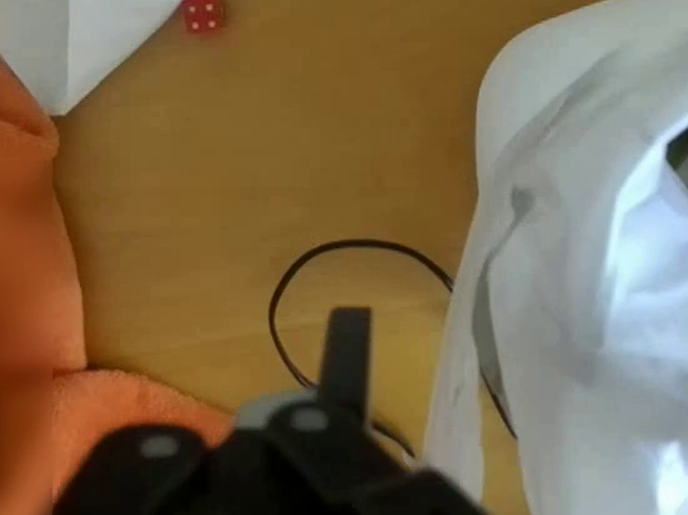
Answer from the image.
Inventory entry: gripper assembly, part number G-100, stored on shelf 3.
(1) how far between the red die located at 204,13 and the worktop located at 331,121
Give it in millimeters.
Solution: A straight line from the red die located at 204,13 to the worktop located at 331,121 would be 74 mm long.
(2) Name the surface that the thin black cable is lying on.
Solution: A wooden tabletop
(3) How far away does the red die located at 204,13 sit from the point where this was shot, in millimeters?
Solution: From the viewpoint of this photo, the red die located at 204,13 is 399 mm away.
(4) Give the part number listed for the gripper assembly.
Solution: The part number listed for the gripper assembly is G-100.
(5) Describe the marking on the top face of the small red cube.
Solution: Four white dots
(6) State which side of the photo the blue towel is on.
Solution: The towel is orange, not blue, and it is on the left side.
(7) How far off is the worktop located at 331,121 from whoever took this picture, in millimeters?
Solution: The camera sees the worktop located at 331,121 at a depth of 427 mm.
